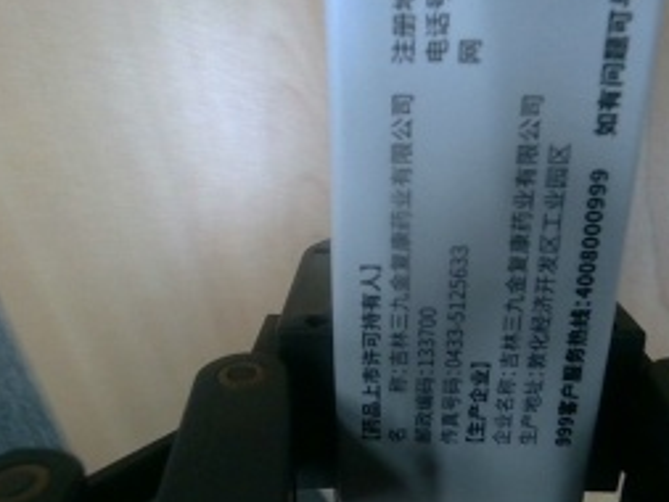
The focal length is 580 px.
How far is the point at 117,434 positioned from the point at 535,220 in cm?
22.9

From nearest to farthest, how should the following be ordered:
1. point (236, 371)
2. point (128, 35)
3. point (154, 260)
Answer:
point (236, 371) < point (128, 35) < point (154, 260)

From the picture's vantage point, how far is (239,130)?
7.44 inches

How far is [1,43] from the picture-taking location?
18.6 cm

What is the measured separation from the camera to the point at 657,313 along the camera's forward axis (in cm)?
19.9

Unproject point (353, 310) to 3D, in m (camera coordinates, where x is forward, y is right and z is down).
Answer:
(0.070, 0.002, 0.007)

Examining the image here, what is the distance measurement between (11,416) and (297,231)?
106.1 cm

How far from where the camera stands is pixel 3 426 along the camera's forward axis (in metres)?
1.064

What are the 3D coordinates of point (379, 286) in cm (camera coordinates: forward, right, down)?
(6.8, 0.5, 0.4)

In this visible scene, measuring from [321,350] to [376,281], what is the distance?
1.7 cm

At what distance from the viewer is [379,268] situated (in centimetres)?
6.7

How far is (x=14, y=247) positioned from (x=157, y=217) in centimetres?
5.5

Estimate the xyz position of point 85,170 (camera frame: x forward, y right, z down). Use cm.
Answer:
(20.0, -8.3, -2.7)

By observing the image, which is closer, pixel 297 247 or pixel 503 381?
pixel 503 381

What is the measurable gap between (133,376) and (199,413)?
0.590 ft

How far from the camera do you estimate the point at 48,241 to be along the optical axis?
21.2 centimetres

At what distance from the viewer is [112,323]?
0.224 meters

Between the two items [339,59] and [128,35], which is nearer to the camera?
[339,59]

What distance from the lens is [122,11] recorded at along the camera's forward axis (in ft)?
0.585

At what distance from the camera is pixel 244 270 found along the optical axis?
209mm

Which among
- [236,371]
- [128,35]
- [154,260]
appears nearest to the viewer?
[236,371]

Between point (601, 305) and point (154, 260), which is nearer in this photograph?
point (601, 305)
